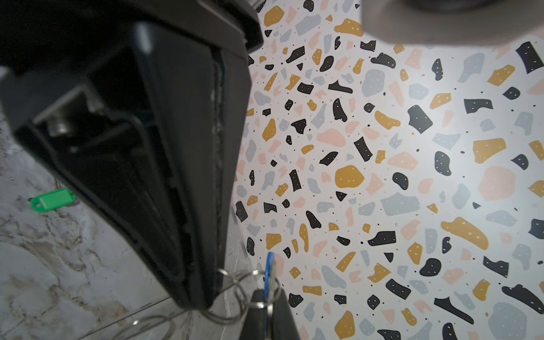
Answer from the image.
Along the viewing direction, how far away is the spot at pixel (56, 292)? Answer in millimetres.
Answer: Roughly 263 millimetres
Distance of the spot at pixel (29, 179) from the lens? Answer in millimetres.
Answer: Roughly 287 millimetres
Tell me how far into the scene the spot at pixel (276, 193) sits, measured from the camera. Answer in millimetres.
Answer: Roughly 616 millimetres
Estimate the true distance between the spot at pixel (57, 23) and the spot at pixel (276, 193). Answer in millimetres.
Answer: Roughly 587 millimetres
